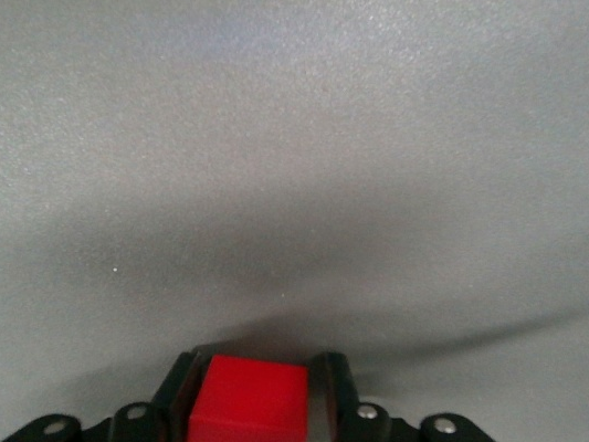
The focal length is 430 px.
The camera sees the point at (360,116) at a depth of 0.130m.
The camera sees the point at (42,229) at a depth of 0.137m.
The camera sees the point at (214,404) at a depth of 0.120m.
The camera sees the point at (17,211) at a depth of 0.136m.
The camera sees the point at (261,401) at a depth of 0.123m.
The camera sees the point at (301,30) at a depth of 0.125m.
